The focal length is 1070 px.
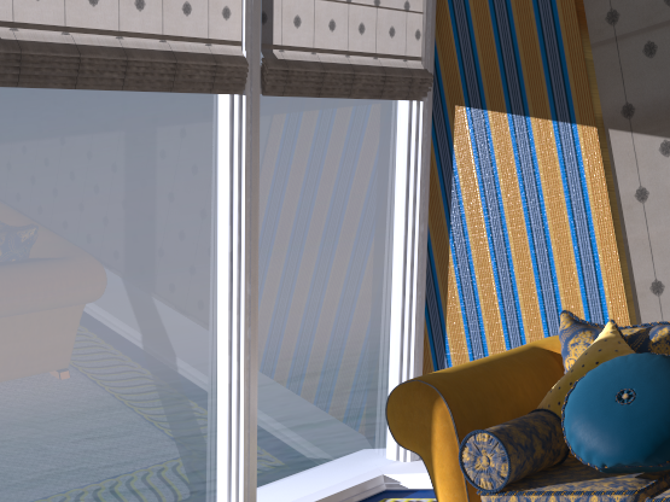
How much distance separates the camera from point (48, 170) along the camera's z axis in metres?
27.4

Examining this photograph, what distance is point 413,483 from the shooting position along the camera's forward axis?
234 inches

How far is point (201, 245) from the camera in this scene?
2908cm

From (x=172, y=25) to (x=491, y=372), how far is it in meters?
2.03

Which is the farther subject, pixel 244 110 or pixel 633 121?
pixel 633 121

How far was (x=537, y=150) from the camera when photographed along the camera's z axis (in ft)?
18.9

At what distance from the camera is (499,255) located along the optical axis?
5958 mm

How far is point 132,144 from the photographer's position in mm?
28485

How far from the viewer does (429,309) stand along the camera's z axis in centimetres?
629

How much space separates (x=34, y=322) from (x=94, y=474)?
14.0 feet

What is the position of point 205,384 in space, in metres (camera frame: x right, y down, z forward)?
(-3.51, 3.63, 28.92)

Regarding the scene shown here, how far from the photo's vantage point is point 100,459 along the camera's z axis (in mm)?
27432

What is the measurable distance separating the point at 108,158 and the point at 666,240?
24120 mm

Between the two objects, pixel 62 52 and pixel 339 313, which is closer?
pixel 62 52

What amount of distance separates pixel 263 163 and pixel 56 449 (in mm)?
9657

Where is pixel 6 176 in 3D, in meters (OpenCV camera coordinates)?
(-8.19, -1.84, 26.73)

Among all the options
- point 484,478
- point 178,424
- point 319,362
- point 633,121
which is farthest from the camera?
point 319,362

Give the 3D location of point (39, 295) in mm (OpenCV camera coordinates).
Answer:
(-7429, 1109, 26778)

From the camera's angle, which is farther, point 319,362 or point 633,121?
point 319,362

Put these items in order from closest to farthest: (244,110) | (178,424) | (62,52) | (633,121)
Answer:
1. (62,52)
2. (244,110)
3. (633,121)
4. (178,424)

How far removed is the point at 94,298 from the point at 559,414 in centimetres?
2476

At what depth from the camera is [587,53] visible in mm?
5573

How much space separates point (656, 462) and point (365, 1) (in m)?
3.16
